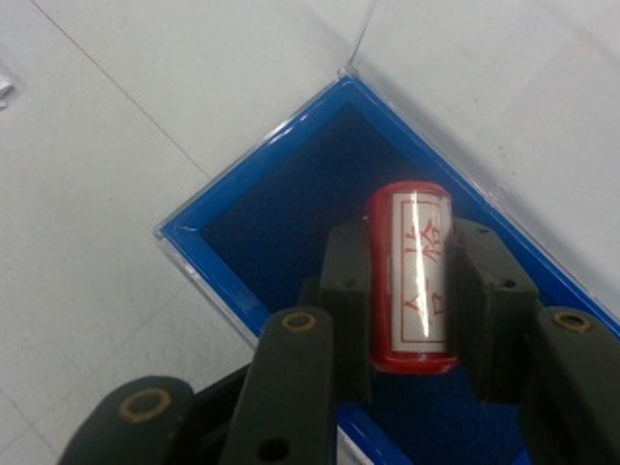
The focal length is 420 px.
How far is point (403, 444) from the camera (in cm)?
12.2
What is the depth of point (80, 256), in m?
0.141
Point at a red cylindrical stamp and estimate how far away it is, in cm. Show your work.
Location: (409, 206)
Endpoints: (410, 182), (413, 372)
Size in pixels = √((413 − 410)² + (372 − 182)²) = 190 px
Physical size ≈ 4.1 cm
Depth = focal length × physical size ÷ size in pixels = 420 × 4.1 ÷ 190 = 9.1 cm
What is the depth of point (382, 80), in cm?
16.5
